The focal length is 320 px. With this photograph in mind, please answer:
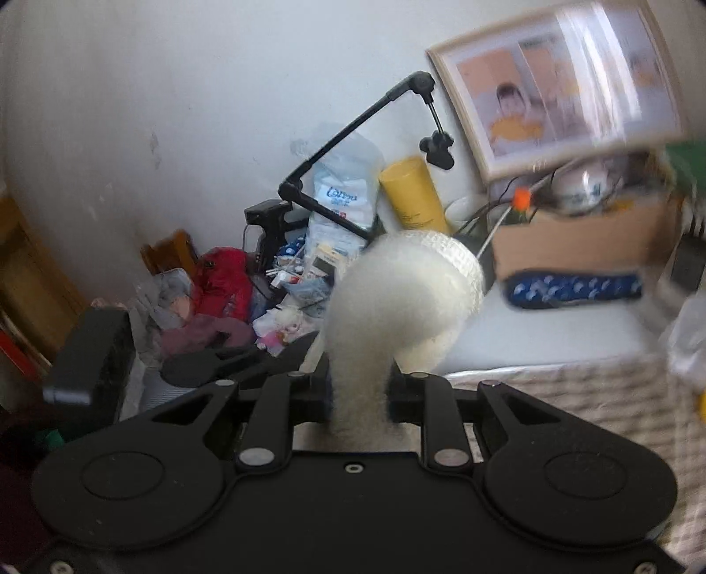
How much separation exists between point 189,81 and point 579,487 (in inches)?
28.04

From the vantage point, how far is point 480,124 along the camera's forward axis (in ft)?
1.16

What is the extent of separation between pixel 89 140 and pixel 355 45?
2.523 ft

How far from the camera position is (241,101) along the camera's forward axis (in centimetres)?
49.8

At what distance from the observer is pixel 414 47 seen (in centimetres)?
36.4

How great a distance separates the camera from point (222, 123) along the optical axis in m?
0.53

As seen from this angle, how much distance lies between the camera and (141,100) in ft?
1.73

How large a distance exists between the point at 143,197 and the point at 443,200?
74.3cm

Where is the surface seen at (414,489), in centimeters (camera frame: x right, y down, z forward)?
(1.1, 3.4, 4.6)

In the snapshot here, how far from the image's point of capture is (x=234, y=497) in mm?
43

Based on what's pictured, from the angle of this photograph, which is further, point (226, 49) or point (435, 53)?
point (226, 49)

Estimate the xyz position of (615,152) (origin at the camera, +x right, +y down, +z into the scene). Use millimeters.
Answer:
(300, -150, 261)

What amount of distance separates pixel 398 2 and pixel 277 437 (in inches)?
19.55

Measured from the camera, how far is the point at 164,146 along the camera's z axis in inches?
23.47

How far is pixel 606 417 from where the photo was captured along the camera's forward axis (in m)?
0.18

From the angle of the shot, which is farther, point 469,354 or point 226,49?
point 226,49

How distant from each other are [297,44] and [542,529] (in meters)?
0.57

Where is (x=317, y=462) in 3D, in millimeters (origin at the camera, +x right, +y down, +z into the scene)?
(-7, 34, 56)

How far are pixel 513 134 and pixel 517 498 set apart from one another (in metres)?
0.40

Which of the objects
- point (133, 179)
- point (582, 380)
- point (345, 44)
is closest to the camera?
point (582, 380)

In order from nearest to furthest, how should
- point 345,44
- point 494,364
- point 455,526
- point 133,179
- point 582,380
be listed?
point 455,526 < point 582,380 < point 494,364 < point 345,44 < point 133,179

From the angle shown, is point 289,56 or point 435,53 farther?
point 289,56

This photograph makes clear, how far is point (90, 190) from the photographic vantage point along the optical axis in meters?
0.75
